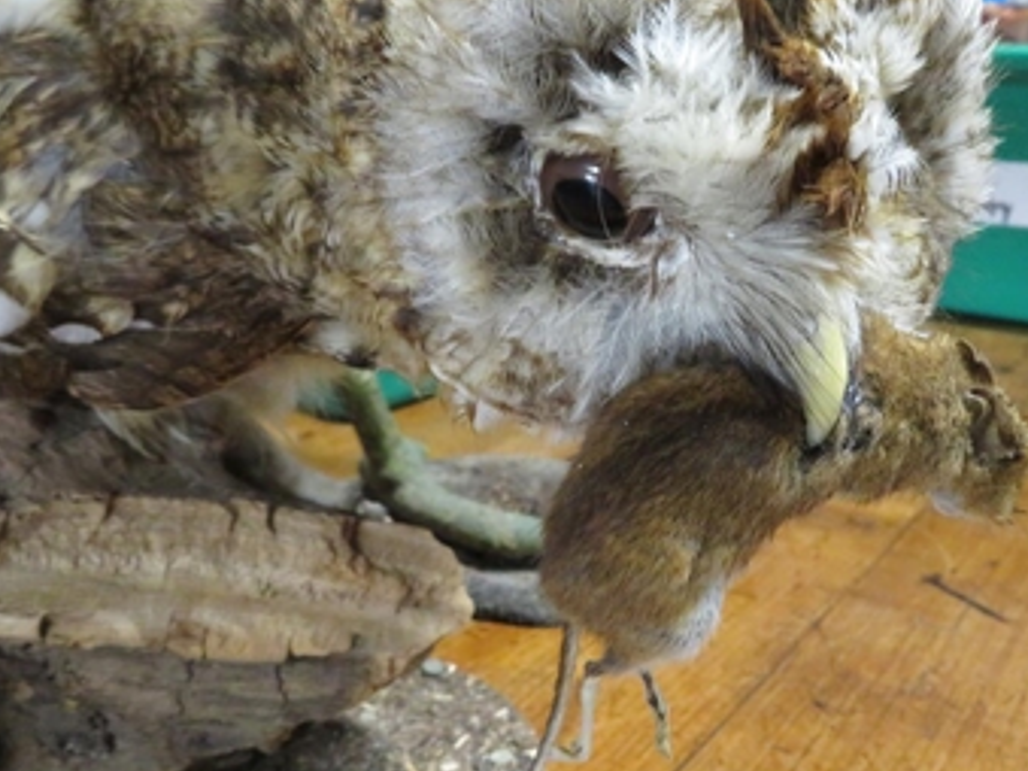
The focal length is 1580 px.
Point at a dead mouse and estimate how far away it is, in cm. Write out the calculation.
Location: (738, 490)
Edges: (550, 599), (987, 368)
Apparent size = √((987 − 550)² + (599 − 368)²) = 494 px
Actual size ≈ 8.0 cm
Depth = focal length × actual size / apparent size = 1580 × 8.0 / 494 = 25.6 cm
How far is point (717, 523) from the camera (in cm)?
25.6
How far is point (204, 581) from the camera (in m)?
0.291
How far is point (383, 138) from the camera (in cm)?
26.4
